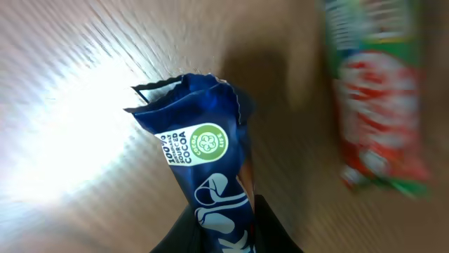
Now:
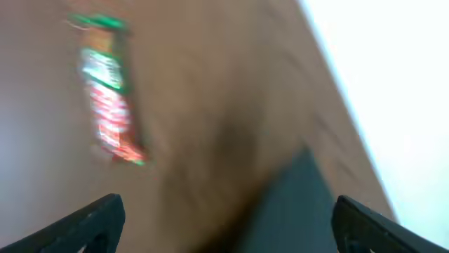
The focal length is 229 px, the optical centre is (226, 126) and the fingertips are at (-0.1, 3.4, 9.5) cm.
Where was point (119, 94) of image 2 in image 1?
[399, 63]
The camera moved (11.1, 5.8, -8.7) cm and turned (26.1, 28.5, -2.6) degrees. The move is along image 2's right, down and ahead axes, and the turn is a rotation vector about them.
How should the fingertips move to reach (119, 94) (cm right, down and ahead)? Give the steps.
Same point in image 1: (399, 63)
Lens distortion: small
With the camera's turn undone = (399, 63) rotated by (-26.1, -28.5, 2.6) degrees = (258, 177)
Shift in x = 258 - 119 = 139 px
Pixels from centre = 258 - 226 = 32 px
Depth = (focal length × move right - pixels from centre × move ahead) / shift = (229 × 11.1 - 32 × (-8.7)) / 139 = (2541.9 - (-278.4)) / 139 = 2820.3 / 139 = 20.3 cm
Right of the camera = (x - centre x) × depth / focal length = (119 - 226) × 20.3 / 229 = -9.5 cm
Down from the camera = (y - centre y) × depth / focal length = (94 - 126) × 20.3 / 229 = -2.8 cm
From the fingertips = (right, down, depth) - fingertips = (-9.5, -2.8, 20.3) - (-0.1, 3.4, 9.5) = (-9.4, -6.2, 10.8) cm
Between the fingers? no
